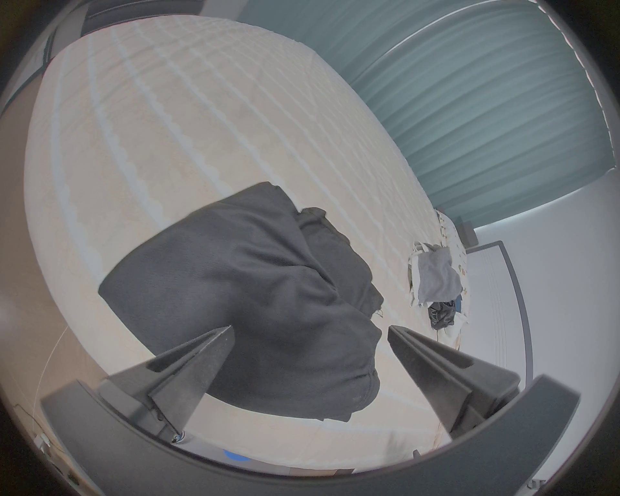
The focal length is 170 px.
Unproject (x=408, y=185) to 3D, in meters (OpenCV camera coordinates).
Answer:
(0.502, -0.319, 0.742)

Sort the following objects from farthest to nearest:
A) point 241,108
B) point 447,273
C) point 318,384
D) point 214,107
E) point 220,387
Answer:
point 447,273
point 241,108
point 214,107
point 318,384
point 220,387

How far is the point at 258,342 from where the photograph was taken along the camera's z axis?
141mm

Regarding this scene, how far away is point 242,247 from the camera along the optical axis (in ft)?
0.518

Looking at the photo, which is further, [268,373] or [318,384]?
[318,384]

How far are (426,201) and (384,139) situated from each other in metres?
0.513

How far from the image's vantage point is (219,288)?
0.137 metres

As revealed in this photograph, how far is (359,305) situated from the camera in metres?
0.242

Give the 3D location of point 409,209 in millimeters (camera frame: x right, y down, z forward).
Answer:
(402, -156, 603)

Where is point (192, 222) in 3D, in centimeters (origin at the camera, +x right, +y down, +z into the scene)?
(-11.0, -2.5, 13.8)

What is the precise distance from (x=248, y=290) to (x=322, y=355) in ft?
0.375

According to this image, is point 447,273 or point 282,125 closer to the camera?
point 282,125

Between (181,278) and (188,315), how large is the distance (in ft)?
0.105

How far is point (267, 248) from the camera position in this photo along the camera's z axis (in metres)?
0.174

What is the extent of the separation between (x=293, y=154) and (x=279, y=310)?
24.9 centimetres

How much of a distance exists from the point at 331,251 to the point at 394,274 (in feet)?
0.740

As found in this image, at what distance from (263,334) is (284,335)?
0.022 m

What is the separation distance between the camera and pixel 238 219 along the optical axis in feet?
0.538

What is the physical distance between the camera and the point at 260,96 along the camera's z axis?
261 millimetres

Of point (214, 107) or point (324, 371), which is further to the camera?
point (214, 107)

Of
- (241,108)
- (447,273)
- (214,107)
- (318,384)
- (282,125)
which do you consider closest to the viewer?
(318,384)

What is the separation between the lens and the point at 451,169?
1.067 meters

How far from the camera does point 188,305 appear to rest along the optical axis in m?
0.119
